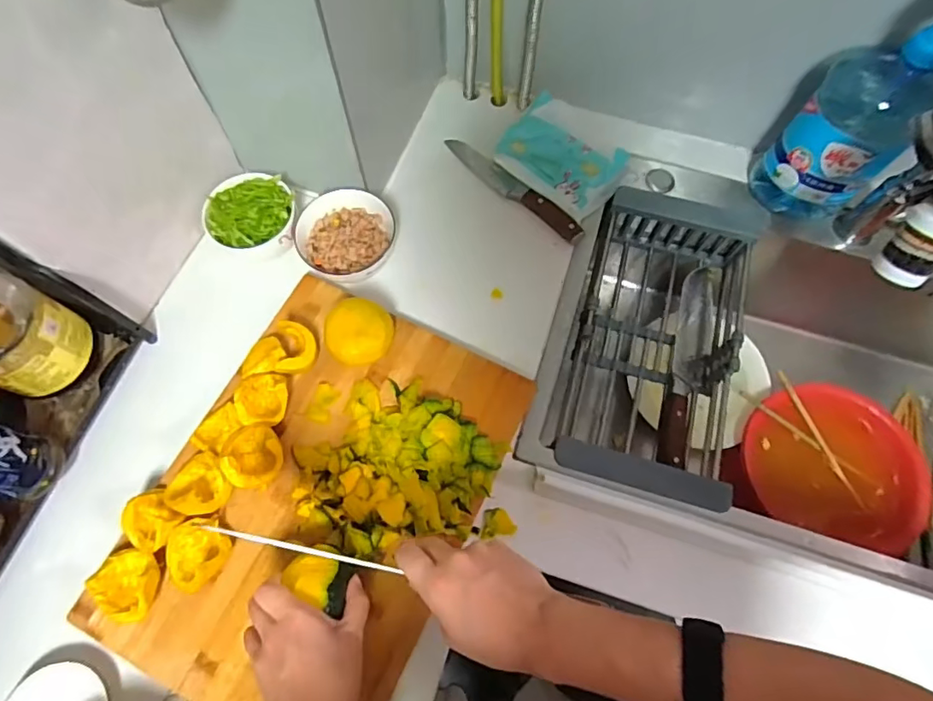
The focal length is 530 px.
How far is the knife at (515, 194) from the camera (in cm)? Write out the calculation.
Edge pixels: (445, 141), (579, 237)
Real span across the line of sight ≈ 21.2 cm
Span in the image = √((579 - 445)² + (237 - 141)²) = 165 px
Depth = focal length · real span / span in the image = 530 · 21.2 / 165 = 68.1 cm
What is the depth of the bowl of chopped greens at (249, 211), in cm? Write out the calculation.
Edge pixels: (201, 215), (295, 215)
Real span across the line of sight ≈ 11.4 cm
Span in the image = 295 - 201 = 94 px
Depth = focal length · real span / span in the image = 530 · 11.4 / 94 = 64.3 cm
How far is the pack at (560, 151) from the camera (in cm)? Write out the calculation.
Edge pixels: (513, 123), (611, 194)
Real span across the line of sight ≈ 14.9 cm
Span in the image = √((611 - 513)² + (194 - 123)²) = 121 px
Depth = focal length · real span / span in the image = 530 · 14.9 / 121 = 65.3 cm
